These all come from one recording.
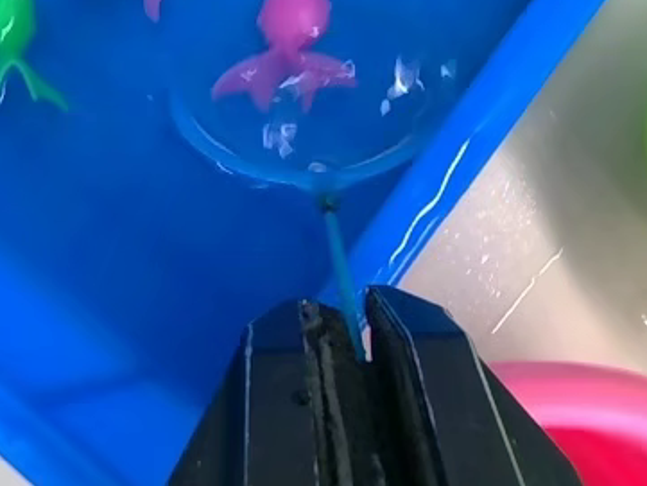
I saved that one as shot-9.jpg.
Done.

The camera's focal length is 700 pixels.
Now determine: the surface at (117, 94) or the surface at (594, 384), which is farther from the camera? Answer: the surface at (117, 94)
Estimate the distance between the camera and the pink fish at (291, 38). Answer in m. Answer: 0.180 metres
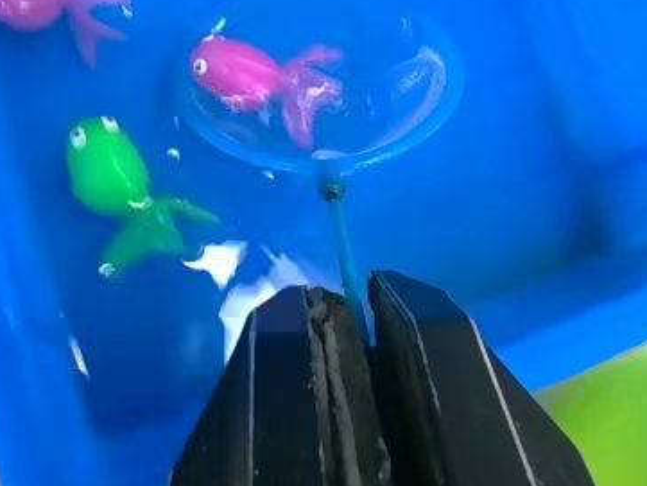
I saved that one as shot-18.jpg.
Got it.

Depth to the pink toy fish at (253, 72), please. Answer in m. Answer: 0.179 metres
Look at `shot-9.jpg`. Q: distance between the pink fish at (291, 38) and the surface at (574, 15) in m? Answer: 0.078 metres
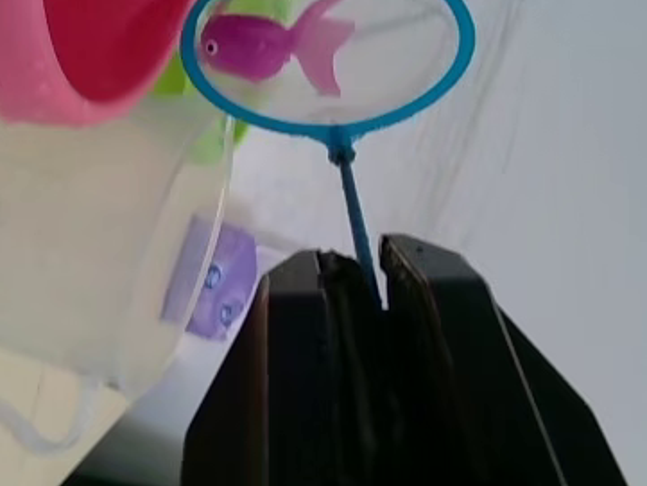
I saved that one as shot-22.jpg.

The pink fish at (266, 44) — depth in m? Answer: 0.181 metres
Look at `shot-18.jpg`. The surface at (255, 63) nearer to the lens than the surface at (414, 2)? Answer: yep
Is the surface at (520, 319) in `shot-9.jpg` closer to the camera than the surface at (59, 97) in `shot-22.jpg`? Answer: nope
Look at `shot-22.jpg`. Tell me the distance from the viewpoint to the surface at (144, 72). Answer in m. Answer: 0.197 metres
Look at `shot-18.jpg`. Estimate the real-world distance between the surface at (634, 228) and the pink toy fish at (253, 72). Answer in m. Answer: 0.123 metres
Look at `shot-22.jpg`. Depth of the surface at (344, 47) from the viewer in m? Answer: 0.185 metres
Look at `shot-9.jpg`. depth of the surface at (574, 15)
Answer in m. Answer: 0.124 metres
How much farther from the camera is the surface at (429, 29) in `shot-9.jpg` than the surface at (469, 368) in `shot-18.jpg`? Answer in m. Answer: 0.123 metres
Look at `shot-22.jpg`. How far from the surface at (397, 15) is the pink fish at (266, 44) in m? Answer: 0.038 metres
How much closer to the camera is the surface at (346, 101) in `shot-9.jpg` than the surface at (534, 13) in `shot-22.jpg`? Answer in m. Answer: 0.444 metres
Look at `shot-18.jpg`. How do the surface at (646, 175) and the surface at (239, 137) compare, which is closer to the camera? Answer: the surface at (239, 137)
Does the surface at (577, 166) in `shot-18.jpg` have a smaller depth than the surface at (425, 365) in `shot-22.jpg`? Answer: nope
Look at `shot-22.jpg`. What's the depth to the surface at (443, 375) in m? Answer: 0.065 metres
